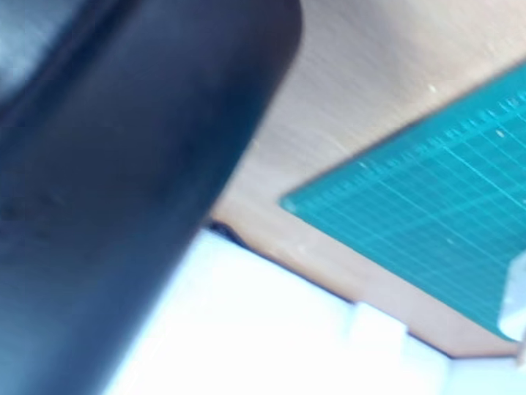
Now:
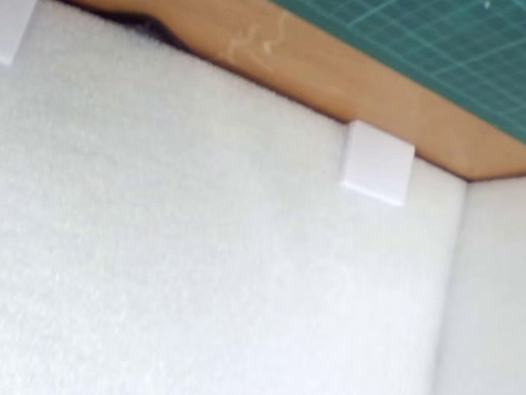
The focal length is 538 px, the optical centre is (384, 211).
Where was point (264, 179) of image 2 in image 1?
[286, 343]
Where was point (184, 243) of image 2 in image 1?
[219, 392]
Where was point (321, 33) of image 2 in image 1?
[341, 244]
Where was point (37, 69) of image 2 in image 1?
hidden
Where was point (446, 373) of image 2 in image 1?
out of view
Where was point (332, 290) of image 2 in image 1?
out of view
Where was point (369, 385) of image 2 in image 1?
out of view
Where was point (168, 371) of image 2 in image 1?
out of view
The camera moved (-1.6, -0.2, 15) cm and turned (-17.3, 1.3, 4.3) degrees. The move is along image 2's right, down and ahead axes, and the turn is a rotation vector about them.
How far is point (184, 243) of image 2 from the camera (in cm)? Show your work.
Same point in image 1: (219, 392)
Lens distortion: small
Corrected for the turn = (219, 392) rotated by (17.3, -1.3, -4.3) degrees = (222, 235)
Disparity in x = 222 − 184 = 38 px
Pixels from centre = 222 − 384 = -162 px
Depth = (focal length × move right − pixels from centre × move ahead) ÷ disparity = (538 × (-1.6) − (-162) × 15) ÷ 38 = (-860.8 − (-2430)) ÷ 38 = 1569.2 ÷ 38 = 41.3 cm
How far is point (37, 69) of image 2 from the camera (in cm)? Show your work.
Same point in image 1: hidden, so can't triangulate
Depth by eye ≈ 37.1 cm
